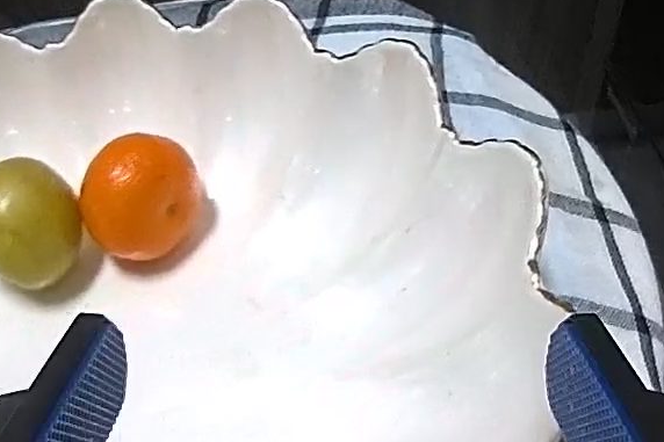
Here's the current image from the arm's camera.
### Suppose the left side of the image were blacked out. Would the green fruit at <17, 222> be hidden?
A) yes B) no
A) yes

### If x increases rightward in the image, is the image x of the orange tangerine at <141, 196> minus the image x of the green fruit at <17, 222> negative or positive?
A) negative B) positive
B) positive

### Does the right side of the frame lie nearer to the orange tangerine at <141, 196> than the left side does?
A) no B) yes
A) no

